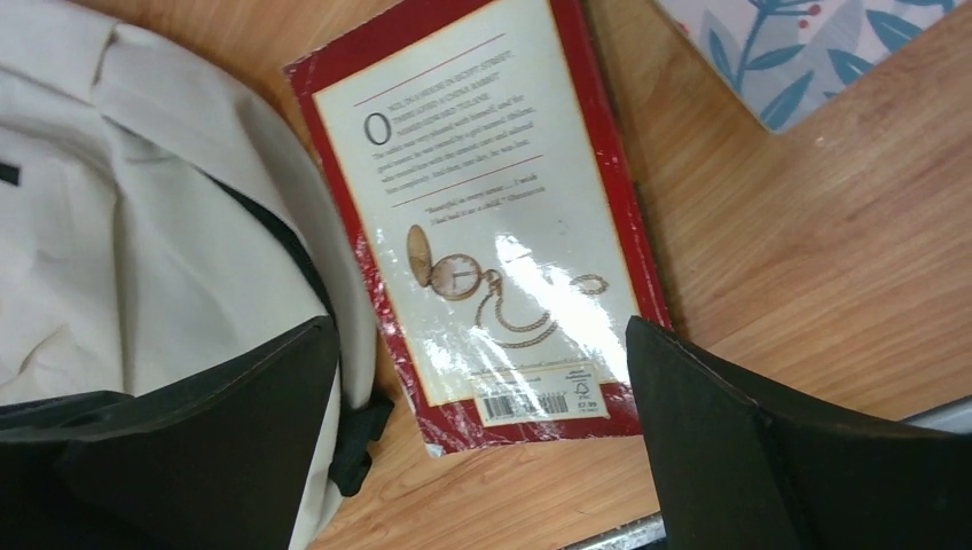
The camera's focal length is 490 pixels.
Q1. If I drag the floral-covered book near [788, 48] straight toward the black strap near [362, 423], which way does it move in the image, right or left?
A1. left

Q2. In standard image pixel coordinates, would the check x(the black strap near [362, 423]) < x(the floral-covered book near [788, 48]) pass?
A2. yes

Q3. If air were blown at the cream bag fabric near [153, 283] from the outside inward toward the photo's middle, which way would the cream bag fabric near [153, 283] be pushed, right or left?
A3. right

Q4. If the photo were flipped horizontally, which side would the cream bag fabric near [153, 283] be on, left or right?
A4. right

